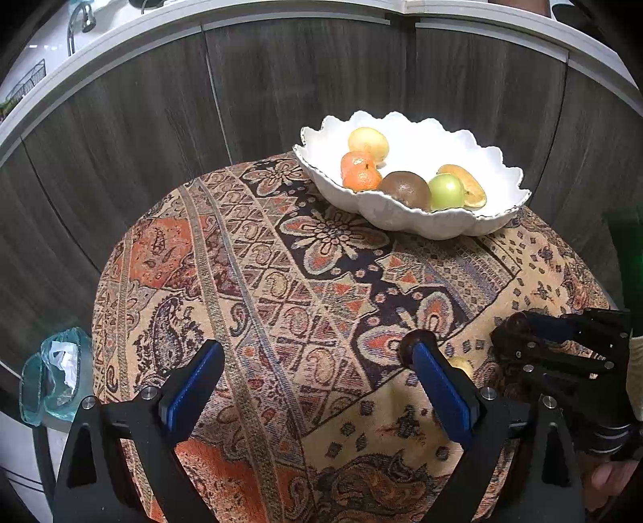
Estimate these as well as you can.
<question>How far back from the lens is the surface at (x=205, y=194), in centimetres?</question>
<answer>Close to 32.3 cm.</answer>
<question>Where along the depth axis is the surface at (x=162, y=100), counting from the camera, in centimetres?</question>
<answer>It's 28.3 cm away.</answer>
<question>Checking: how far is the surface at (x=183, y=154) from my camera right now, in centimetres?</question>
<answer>Its depth is about 37.6 cm.</answer>
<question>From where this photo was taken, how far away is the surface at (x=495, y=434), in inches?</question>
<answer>Estimated at 1.8 in.</answer>
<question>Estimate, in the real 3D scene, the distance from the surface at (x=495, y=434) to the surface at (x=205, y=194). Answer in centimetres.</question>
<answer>Around 38.8 cm, point to point.</answer>
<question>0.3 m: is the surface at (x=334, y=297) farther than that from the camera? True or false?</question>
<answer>False</answer>
